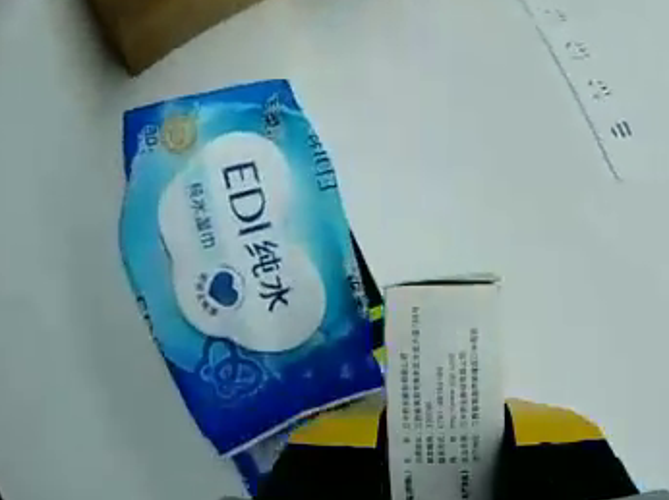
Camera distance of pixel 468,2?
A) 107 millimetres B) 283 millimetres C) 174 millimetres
B)
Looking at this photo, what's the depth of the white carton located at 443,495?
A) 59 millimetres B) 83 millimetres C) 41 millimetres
B)
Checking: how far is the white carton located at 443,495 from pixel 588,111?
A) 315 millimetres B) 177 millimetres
A)
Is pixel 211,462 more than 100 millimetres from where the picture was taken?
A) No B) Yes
B)
